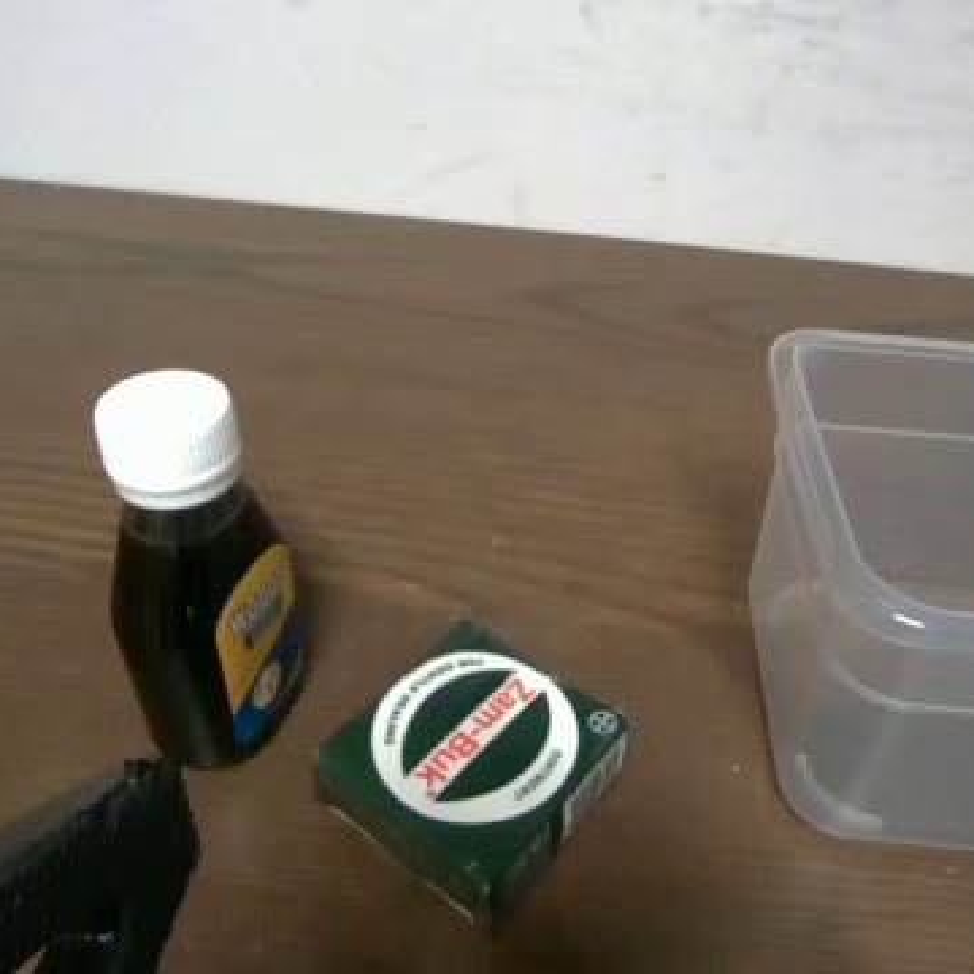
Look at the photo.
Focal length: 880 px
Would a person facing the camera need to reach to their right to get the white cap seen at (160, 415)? Yes.
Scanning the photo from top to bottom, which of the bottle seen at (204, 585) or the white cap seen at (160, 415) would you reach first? The white cap.
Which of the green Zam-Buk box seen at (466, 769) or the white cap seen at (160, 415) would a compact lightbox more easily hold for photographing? The white cap.
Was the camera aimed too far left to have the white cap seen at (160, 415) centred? No.
